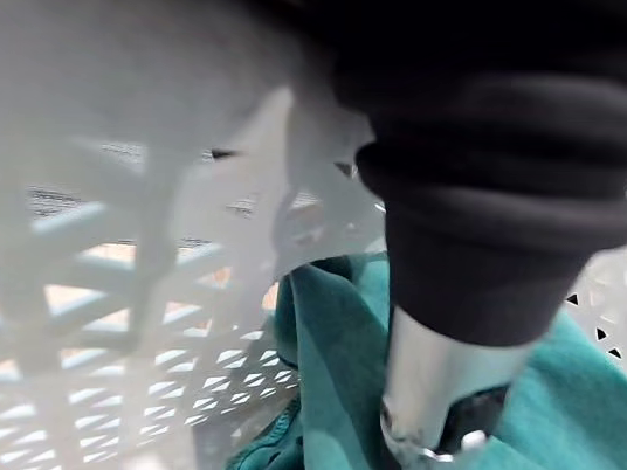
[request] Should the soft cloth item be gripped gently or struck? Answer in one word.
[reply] Gently
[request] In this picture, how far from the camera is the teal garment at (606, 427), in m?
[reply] 0.100 m
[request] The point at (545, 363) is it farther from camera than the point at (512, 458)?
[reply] yes
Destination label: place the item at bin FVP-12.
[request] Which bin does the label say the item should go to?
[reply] The item should go to bin FVP-12.
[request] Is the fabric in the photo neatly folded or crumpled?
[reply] Crumpled
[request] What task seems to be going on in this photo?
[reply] A gripper seems to be picking up or placing a teal cloth item in a white basket.
